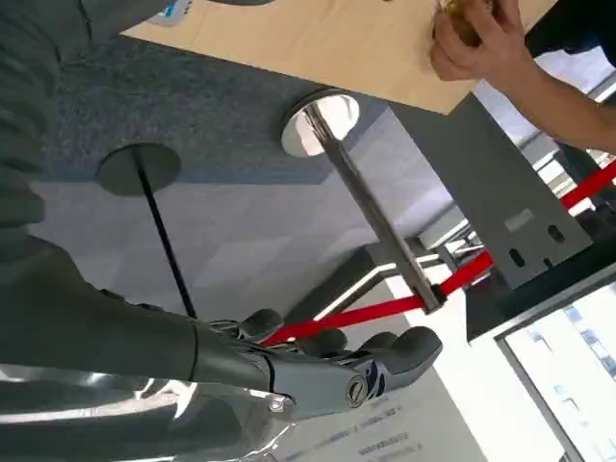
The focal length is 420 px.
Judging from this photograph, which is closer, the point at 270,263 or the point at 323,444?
the point at 270,263

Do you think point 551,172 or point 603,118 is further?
point 551,172

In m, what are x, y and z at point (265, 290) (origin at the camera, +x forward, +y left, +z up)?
(3.404, 0.344, -0.481)

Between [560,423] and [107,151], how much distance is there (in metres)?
3.92

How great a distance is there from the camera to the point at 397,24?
0.41m

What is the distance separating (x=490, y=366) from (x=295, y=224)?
213.5 centimetres

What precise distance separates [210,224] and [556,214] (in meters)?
1.57

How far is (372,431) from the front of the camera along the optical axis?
3460 mm

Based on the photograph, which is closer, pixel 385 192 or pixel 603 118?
pixel 603 118

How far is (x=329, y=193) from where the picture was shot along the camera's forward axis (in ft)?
7.94

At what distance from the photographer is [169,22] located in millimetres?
304

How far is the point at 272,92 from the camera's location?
4.923ft

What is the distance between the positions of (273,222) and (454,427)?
1.98 metres

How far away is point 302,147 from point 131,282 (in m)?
1.19

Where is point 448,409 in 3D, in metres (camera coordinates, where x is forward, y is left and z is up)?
(2.939, -1.010, -1.288)

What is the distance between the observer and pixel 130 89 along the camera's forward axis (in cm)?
123.0

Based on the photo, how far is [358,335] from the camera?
3.49 metres

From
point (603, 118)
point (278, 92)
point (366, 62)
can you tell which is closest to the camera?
point (366, 62)

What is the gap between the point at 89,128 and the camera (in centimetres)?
128.2

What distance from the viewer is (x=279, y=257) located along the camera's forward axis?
9.577ft

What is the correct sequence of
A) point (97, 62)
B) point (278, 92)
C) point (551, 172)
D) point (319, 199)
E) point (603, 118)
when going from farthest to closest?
1. point (551, 172)
2. point (319, 199)
3. point (278, 92)
4. point (97, 62)
5. point (603, 118)

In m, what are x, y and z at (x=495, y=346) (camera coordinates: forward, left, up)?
(3.624, -1.670, -1.026)

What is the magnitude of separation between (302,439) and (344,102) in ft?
11.75
